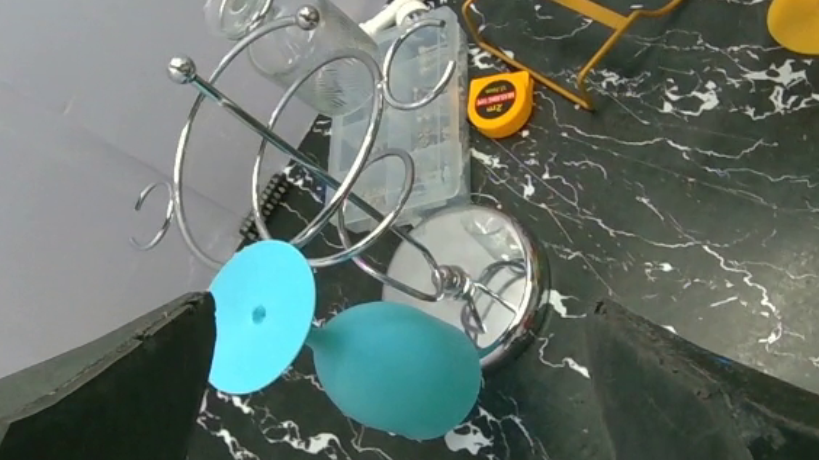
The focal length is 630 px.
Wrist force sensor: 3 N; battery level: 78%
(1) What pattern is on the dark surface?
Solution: White marble-like veins
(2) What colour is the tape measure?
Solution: Yellow-orange
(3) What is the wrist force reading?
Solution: 3 N
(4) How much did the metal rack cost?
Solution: I can't tell its price from the photo.
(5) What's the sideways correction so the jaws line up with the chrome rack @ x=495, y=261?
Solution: The TCP must translate sideways to align with the chrome rack @ x=495, y=261, by 0.073 meters right.
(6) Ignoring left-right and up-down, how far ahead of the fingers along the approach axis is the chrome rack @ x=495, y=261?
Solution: Along where the gripper points, the separation between its tips and the chrome rack @ x=495, y=261 is 0.223 meters.
